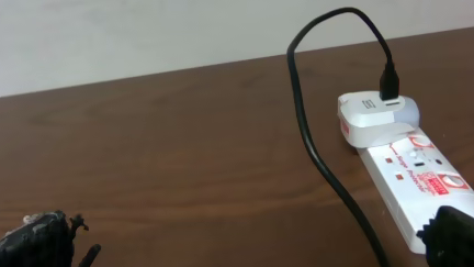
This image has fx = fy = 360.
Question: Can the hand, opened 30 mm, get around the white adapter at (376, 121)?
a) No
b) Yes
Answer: a)

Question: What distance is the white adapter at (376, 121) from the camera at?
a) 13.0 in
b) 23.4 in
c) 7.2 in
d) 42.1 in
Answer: a)

